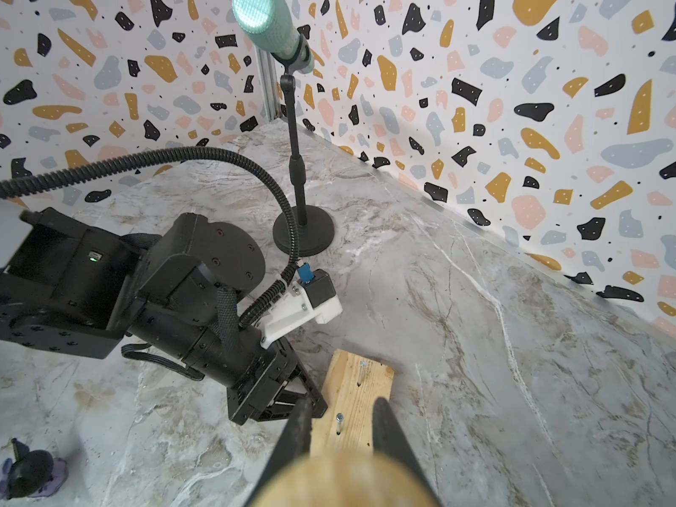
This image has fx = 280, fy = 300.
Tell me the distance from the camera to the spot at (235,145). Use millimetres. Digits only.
716
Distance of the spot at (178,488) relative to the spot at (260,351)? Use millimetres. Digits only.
177
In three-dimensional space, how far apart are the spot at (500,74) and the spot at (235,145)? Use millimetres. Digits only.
582
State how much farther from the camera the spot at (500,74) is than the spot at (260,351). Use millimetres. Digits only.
143
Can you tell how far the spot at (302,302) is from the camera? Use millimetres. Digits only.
304
